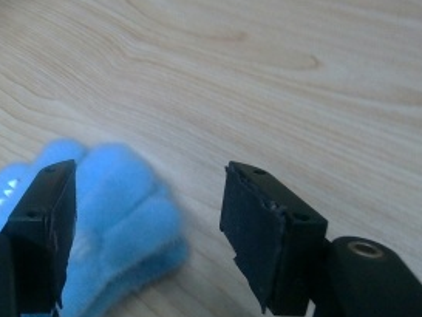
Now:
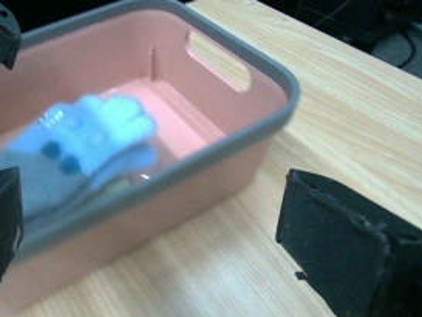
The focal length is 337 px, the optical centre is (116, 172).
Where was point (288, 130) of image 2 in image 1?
out of view
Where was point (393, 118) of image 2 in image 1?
out of view
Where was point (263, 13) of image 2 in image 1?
out of view
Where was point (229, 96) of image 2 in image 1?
out of view
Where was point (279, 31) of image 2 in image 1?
out of view
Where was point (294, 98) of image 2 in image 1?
out of view
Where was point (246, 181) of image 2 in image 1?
out of view
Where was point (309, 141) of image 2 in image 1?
out of view
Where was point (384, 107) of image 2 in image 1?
out of view
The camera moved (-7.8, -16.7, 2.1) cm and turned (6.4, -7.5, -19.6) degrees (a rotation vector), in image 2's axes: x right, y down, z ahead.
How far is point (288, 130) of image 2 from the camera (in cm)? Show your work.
In image 1: out of view, so can't triangulate
Depth by eye ≈ 31.3 cm
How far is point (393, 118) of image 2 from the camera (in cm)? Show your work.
In image 1: out of view, so can't triangulate
Depth by eye ≈ 31.1 cm
